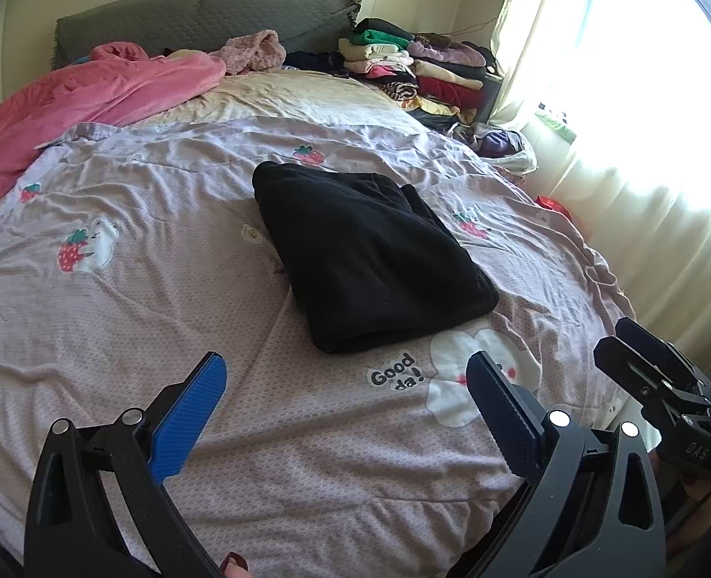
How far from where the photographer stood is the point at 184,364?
198mm

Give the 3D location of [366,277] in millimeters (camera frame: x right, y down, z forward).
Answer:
(8, -9, 229)

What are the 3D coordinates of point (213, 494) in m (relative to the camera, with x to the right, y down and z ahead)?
(-0.089, 0.135, 0.141)

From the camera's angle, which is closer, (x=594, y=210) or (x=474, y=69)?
(x=594, y=210)

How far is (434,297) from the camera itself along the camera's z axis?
25.3 centimetres

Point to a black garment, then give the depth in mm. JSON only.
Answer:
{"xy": [368, 257], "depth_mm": 240}

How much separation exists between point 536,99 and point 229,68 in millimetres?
1786

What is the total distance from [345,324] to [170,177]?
13.59 inches

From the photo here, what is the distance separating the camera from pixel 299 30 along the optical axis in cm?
132.4

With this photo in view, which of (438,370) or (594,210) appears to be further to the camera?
(594,210)

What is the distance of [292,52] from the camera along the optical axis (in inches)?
55.18

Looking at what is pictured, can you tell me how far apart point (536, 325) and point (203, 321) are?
352 mm

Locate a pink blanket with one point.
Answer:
(81, 99)

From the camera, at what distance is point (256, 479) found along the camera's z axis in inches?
6.18

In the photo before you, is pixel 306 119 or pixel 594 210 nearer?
pixel 306 119

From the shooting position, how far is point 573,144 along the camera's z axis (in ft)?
3.846

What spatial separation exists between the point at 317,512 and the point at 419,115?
180.9cm

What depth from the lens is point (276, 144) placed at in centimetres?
47.7

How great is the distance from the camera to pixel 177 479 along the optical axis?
0.139 metres

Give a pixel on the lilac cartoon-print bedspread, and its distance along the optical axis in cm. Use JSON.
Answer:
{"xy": [129, 305], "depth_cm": 21.4}

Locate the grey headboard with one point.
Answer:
(201, 17)
